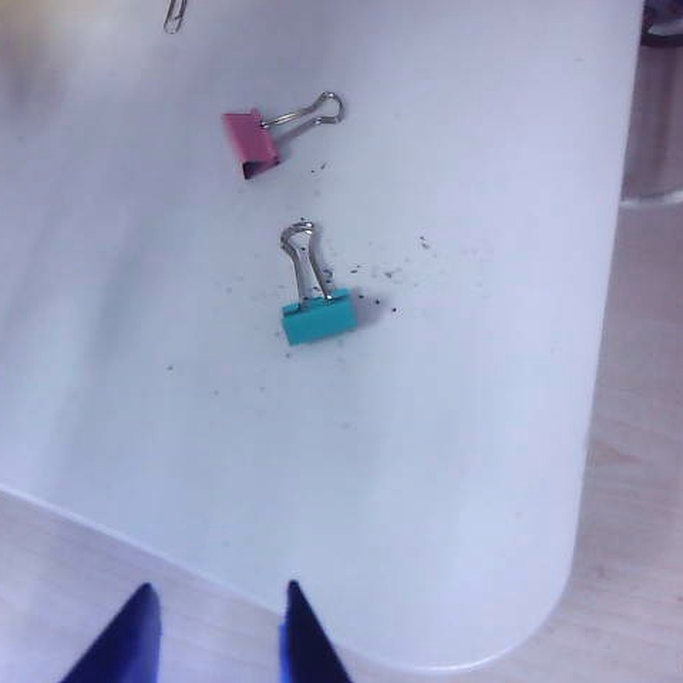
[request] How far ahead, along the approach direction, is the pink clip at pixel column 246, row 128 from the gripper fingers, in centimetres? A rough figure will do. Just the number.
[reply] 21
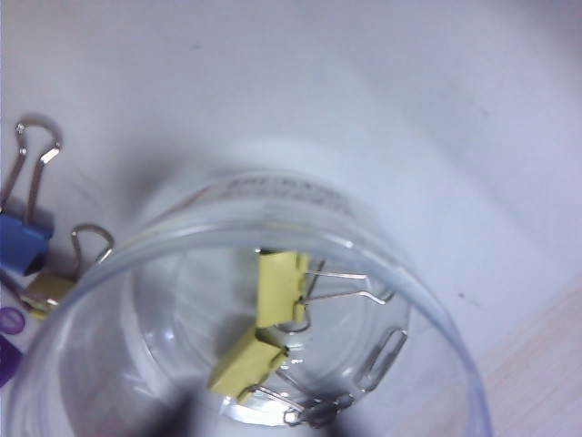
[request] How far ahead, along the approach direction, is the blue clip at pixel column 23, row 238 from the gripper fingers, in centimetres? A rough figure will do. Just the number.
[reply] 5
